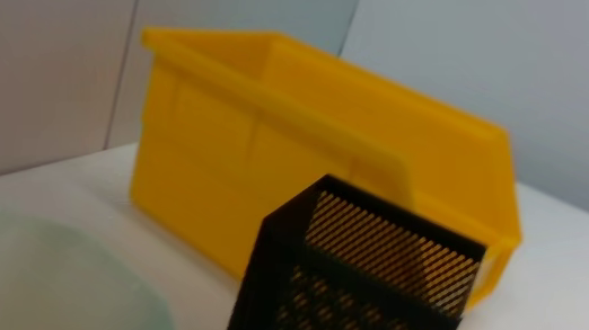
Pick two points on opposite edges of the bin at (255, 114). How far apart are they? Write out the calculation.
Physical span: about 22.9 cm
Edge pixels: (141, 141), (514, 186)
Apparent span = sqrt((514 - 141)^2 + (186 - 141)^2) = 376 px
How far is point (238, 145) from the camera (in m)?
0.383
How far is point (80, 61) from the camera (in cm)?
47.1
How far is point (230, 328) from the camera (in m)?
0.256
